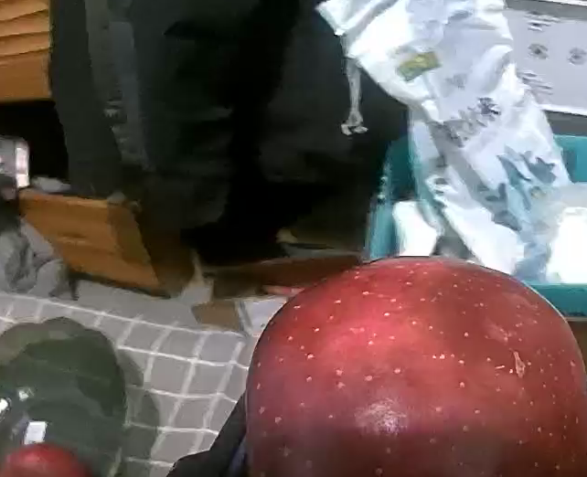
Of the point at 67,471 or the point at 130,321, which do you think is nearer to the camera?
the point at 67,471

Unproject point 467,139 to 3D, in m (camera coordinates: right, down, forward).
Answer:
(0.175, -0.103, 0.550)

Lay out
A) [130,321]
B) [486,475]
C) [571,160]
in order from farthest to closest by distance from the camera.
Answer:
[571,160] > [130,321] > [486,475]

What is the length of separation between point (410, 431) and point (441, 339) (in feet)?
0.054

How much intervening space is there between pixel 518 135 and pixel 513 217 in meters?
0.117

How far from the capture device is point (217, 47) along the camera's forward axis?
1.950 feet

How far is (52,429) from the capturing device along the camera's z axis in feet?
1.470

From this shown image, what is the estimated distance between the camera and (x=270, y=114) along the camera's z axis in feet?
2.363

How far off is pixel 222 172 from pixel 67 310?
261mm

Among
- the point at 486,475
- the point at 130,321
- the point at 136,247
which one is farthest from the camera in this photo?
the point at 136,247

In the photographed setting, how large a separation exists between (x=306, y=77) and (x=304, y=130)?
68 mm

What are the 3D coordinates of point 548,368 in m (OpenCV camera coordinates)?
(0.041, 0.022, 0.084)

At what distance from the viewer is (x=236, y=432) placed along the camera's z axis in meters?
0.103

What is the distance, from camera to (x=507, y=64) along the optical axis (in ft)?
1.993

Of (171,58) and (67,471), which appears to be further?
(171,58)

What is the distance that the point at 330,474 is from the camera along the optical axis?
0.077m

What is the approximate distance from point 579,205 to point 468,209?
0.395 feet

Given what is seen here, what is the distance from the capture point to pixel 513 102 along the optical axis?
24.41 inches

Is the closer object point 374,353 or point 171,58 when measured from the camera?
point 374,353

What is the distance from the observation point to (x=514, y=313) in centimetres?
9.1

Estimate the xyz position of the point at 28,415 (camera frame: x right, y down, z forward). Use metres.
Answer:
(-0.252, 0.155, 0.464)

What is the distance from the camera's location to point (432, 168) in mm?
587

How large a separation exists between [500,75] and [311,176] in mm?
271
